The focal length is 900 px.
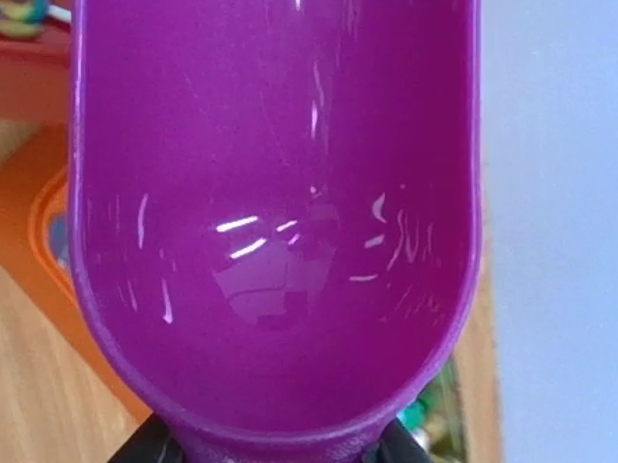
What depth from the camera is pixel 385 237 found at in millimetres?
118

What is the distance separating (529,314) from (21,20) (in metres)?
0.481

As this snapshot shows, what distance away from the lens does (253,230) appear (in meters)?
0.118

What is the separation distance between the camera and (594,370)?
693 millimetres

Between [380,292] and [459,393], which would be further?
[459,393]

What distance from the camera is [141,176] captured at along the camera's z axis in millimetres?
114

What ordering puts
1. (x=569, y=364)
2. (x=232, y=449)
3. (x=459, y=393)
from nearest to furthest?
(x=232, y=449)
(x=459, y=393)
(x=569, y=364)

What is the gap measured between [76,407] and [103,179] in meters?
0.374

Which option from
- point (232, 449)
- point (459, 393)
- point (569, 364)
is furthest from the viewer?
point (569, 364)

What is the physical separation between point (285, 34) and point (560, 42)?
546mm

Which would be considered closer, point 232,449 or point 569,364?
point 232,449

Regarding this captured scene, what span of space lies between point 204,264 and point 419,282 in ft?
0.090

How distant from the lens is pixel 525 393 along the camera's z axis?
2.449 ft

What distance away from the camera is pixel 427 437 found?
0.670m

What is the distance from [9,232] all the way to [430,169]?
1.006 feet

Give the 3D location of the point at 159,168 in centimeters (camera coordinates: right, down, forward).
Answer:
(-1.9, -0.8, 11.5)

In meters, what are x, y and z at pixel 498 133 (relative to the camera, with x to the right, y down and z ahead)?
(0.140, -0.071, 0.682)

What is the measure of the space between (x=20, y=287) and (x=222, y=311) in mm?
340

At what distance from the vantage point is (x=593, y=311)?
0.676 m

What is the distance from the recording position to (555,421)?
736mm

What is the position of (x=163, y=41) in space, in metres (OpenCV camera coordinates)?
(-0.018, -0.024, 0.115)

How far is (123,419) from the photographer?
482 millimetres
